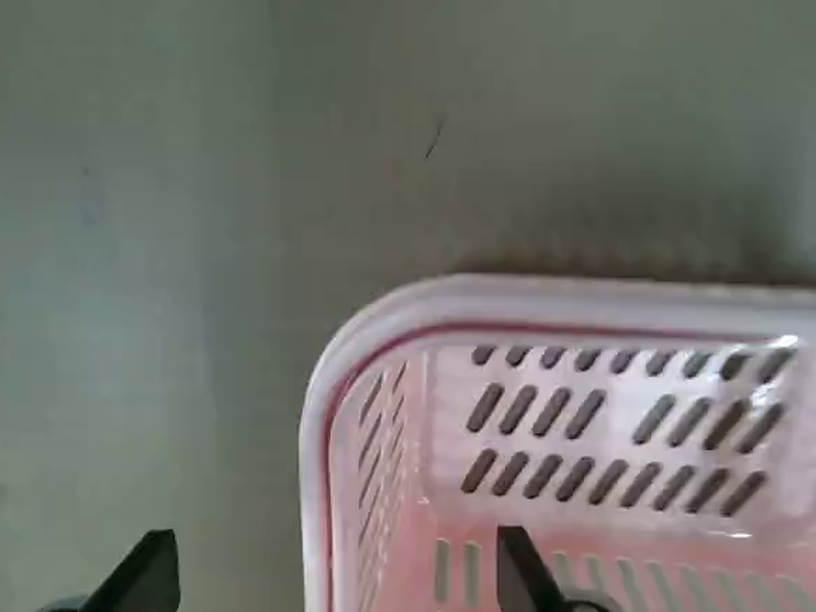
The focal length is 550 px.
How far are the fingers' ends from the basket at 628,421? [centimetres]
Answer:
approximately 20.4 centimetres
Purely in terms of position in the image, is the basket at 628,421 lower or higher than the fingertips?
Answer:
higher
